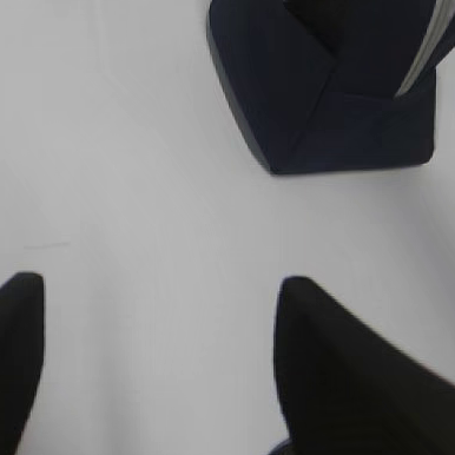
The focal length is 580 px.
the zipper seen at 447,7 offset from the fingertips along pointing direction: 27.3 cm.
lateral and vertical gripper move to the zipper seen at 447,7: 17.4 cm to the right / 4.5 cm up.
